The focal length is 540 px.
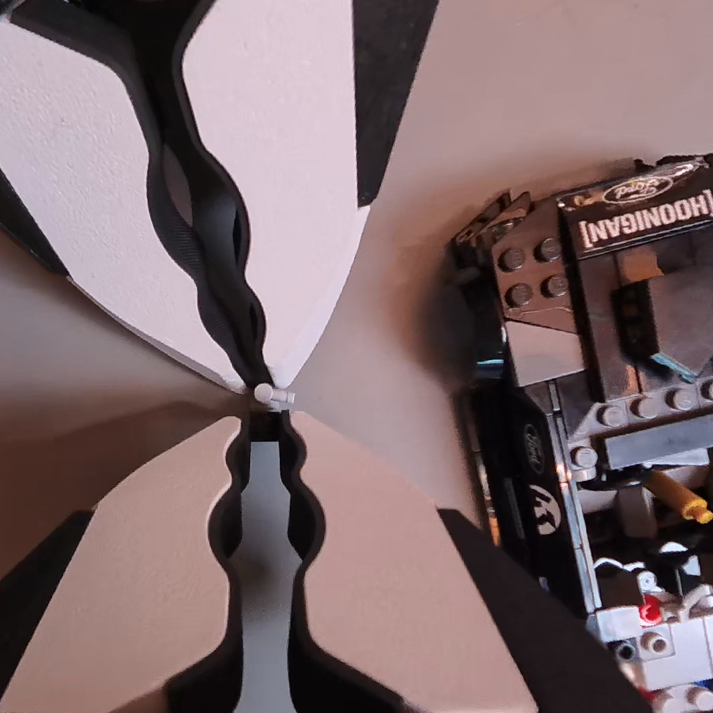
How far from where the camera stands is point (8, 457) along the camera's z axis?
14.2 centimetres

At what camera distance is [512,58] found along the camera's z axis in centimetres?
16.9

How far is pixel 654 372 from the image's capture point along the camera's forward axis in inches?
5.28

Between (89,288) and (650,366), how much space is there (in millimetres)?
123

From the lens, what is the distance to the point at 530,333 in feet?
0.443

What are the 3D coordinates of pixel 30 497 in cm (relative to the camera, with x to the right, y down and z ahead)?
(-9.7, 4.1, 14.1)

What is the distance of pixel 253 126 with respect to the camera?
9.7 centimetres

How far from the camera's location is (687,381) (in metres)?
0.131

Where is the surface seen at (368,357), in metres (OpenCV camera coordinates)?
(0.002, 0.002, 0.157)

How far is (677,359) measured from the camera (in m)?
0.128

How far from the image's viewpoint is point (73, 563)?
0.073m

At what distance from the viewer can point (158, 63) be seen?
6.16 inches

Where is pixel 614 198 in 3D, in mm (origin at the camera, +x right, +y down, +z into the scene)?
(54, -32, 138)
